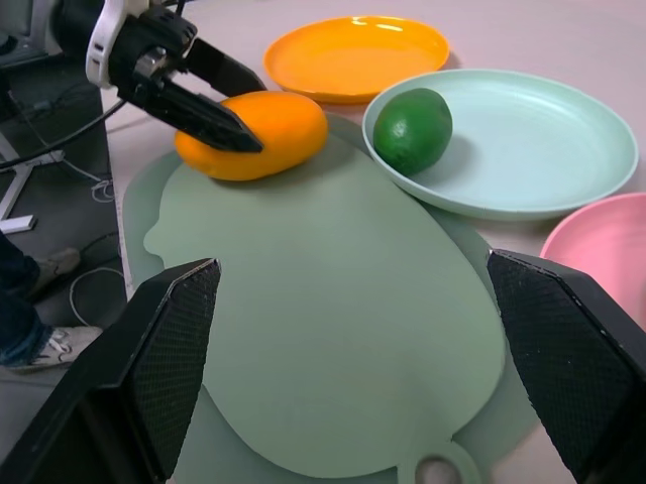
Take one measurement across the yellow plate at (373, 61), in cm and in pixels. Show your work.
True size: about 19.9 cm
Edge pixels: (263, 61), (447, 61)
Apparent size = 447 - 263 = 184 px
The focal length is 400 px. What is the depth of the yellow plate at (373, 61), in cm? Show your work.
Distance from the camera = focal length * true size / apparent size = 400 * 19.9 / 184 = 43.3 cm
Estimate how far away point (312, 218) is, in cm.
27.6
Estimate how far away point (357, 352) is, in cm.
20.6
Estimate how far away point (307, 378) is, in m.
0.199
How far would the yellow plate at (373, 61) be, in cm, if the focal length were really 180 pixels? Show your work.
Distance from the camera = focal length * true size / apparent size = 180 * 19.9 / 184 = 19.5 cm
